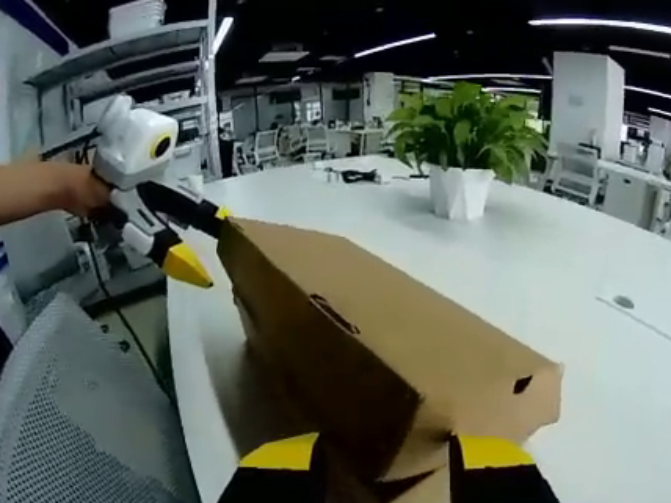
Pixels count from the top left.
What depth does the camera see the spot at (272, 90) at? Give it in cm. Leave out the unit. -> 651.9
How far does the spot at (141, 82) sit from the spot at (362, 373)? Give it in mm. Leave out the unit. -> 4004
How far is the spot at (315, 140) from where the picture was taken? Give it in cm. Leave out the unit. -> 606.4
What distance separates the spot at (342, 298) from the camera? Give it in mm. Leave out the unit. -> 168
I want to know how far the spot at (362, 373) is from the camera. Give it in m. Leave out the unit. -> 0.119
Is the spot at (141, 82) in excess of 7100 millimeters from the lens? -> No.
